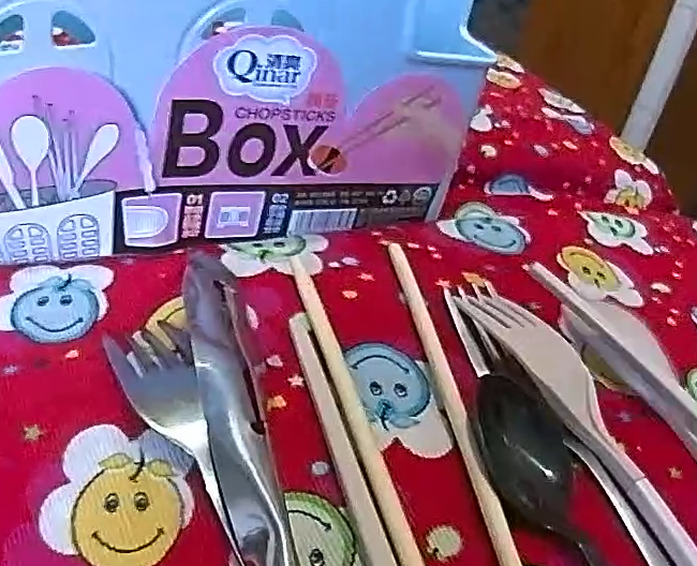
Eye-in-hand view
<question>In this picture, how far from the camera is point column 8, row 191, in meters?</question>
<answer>The depth is 0.180 meters.</answer>
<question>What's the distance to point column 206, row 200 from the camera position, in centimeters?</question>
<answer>That's 21.2 centimeters.</answer>
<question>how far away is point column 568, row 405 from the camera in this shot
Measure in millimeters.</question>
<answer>The depth is 174 millimeters.</answer>
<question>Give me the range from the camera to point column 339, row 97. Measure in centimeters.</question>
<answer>20.8 centimeters, roughly.</answer>
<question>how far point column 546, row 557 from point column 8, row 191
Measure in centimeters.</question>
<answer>Around 17.9 centimeters, point to point.</answer>
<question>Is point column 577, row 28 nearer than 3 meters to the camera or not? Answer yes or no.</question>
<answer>Yes</answer>
